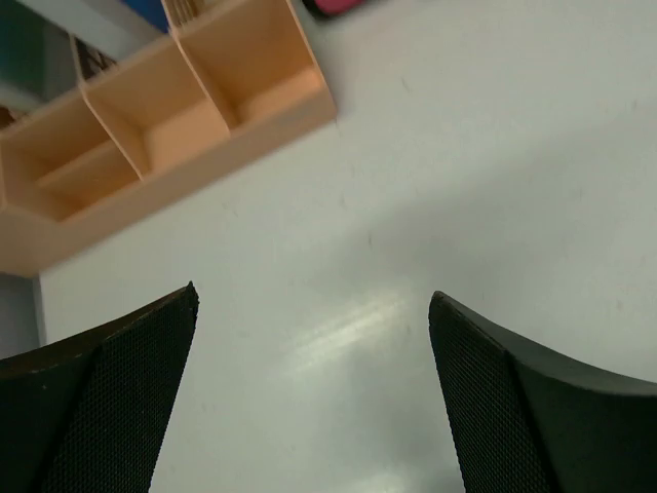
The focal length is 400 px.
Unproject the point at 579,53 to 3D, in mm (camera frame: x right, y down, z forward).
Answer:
(185, -143, 291)

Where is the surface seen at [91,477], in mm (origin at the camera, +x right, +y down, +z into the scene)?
(-50, 49, 85)

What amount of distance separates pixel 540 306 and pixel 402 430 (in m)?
0.12

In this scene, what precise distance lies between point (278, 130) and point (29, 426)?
0.28 m

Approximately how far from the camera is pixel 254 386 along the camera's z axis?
0.29 metres

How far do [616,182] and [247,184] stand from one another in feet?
0.88

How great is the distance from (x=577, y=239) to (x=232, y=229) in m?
0.25

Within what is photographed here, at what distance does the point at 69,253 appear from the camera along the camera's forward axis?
36.1 cm

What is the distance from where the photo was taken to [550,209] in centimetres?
26.8

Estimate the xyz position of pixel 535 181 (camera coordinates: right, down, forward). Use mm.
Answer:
(144, -47, 275)

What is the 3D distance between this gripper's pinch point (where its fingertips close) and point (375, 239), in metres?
0.15

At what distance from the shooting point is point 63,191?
0.33m

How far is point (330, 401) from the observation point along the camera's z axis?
0.27m

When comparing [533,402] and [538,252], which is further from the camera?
[538,252]

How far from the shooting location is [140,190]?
12.60 inches

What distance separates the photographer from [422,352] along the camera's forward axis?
0.27 m

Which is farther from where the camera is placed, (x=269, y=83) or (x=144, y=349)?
(x=269, y=83)

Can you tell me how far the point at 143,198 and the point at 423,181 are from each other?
225mm

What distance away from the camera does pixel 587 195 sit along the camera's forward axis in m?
0.26

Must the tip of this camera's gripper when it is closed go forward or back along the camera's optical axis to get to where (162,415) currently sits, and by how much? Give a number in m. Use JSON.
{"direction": "back", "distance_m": 0.030}

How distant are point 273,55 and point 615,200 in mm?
269

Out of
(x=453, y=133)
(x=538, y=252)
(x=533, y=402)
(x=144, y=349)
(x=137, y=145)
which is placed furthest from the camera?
(x=137, y=145)

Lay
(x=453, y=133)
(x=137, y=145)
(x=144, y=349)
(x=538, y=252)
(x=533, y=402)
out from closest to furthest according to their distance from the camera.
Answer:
(x=533, y=402) < (x=144, y=349) < (x=538, y=252) < (x=453, y=133) < (x=137, y=145)

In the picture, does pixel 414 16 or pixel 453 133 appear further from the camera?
pixel 414 16

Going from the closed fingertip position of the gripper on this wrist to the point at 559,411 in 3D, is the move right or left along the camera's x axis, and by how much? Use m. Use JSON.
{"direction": "right", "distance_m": 0.043}

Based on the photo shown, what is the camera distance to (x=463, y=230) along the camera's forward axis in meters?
0.28

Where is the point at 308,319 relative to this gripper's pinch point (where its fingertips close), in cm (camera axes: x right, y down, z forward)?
(-0.8, 3.3, 14.2)
